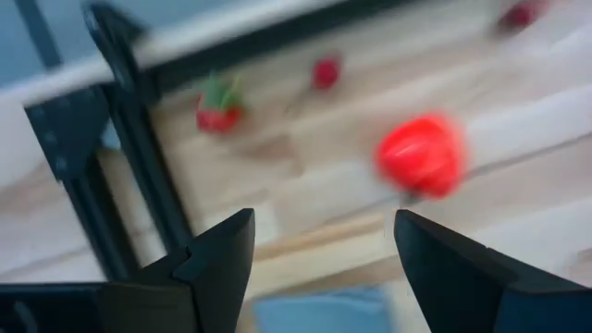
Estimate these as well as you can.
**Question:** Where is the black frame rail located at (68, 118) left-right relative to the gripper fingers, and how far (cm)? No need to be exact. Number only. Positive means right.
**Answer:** -18

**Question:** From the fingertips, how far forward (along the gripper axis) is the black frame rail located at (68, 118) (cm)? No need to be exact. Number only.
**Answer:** 12

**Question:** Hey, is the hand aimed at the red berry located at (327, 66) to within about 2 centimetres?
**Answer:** no

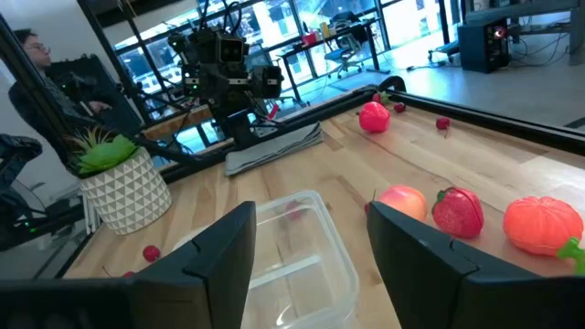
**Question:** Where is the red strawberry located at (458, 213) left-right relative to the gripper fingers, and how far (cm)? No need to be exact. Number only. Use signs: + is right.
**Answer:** 15

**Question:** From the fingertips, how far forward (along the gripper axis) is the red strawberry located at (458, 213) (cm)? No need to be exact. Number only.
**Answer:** 15

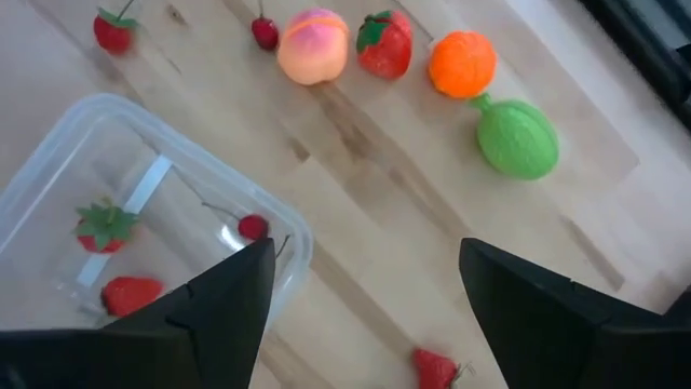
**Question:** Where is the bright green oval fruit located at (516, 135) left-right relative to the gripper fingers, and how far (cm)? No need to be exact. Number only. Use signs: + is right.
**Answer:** 12

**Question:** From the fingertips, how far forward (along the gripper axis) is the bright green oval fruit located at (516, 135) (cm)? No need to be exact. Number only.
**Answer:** 17

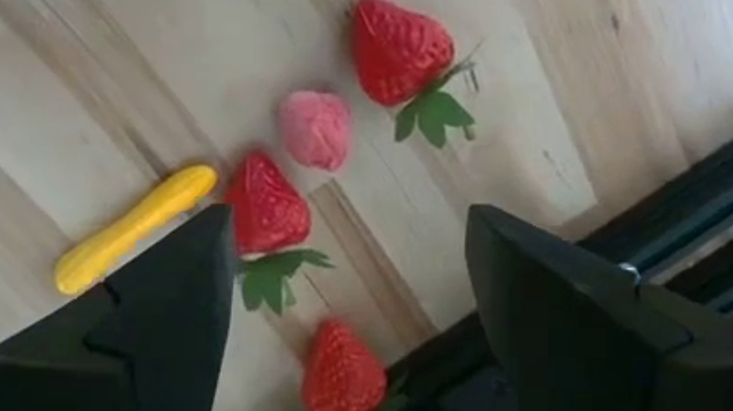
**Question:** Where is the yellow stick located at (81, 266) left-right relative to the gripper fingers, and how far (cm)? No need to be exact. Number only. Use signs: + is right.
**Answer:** -9

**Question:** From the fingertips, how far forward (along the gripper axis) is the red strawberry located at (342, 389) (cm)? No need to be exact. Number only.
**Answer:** 8

